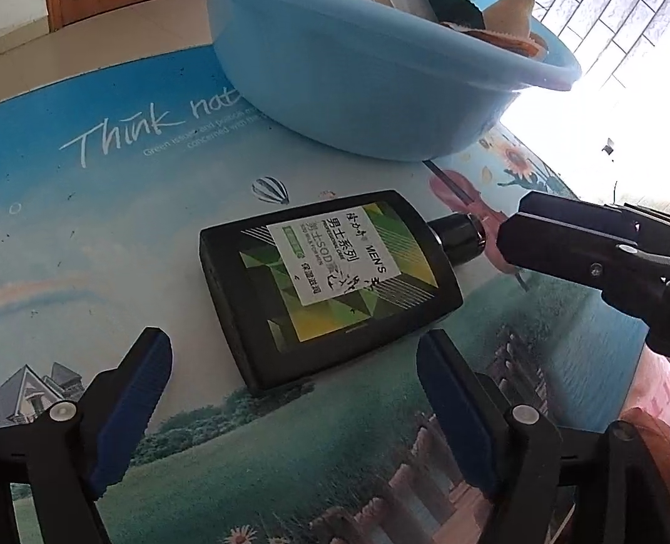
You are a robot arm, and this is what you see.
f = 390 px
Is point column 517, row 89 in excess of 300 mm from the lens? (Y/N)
N
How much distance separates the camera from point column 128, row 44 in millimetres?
1033 mm
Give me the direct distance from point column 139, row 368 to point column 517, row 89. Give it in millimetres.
182 mm
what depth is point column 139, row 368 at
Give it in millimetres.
90 mm
